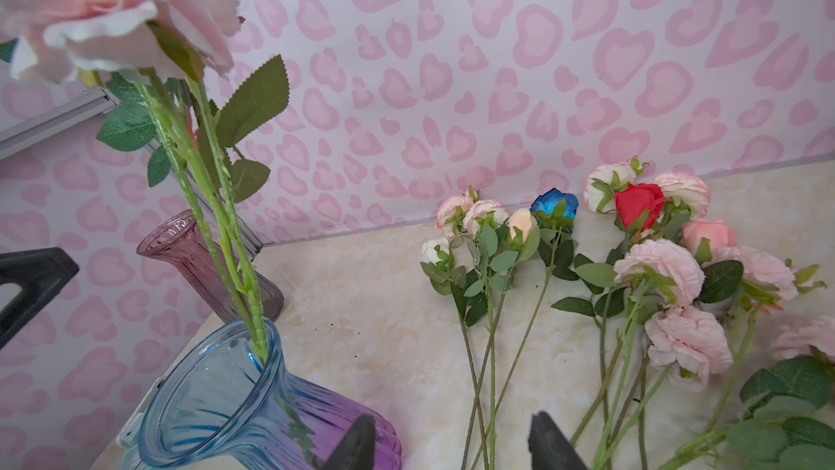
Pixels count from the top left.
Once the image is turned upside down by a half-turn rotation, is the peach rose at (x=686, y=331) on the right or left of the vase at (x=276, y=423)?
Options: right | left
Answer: left
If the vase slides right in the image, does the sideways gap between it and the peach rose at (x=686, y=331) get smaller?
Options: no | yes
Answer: yes
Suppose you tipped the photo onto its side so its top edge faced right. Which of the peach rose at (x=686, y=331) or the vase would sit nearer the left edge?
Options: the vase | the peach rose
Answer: the vase
